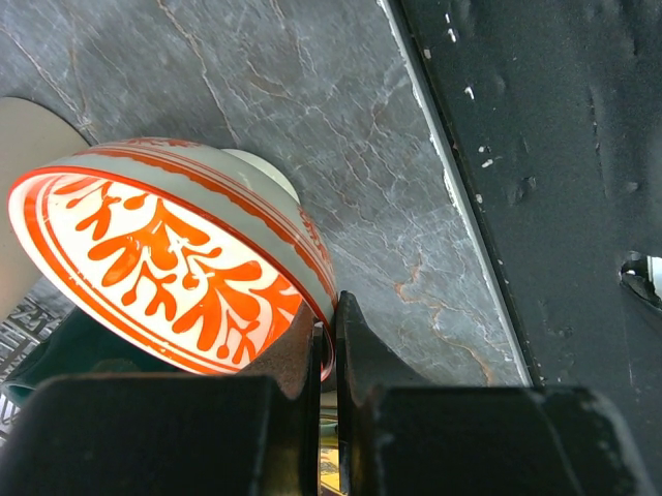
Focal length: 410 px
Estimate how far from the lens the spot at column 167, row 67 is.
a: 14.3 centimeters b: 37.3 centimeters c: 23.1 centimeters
a
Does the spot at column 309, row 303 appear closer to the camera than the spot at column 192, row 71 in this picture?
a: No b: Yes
b
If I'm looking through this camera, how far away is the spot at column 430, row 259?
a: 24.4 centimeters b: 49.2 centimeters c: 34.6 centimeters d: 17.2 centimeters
d
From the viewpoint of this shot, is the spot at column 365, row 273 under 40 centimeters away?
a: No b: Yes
b
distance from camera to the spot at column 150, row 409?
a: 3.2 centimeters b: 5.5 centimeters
a
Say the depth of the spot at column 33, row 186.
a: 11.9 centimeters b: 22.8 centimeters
a
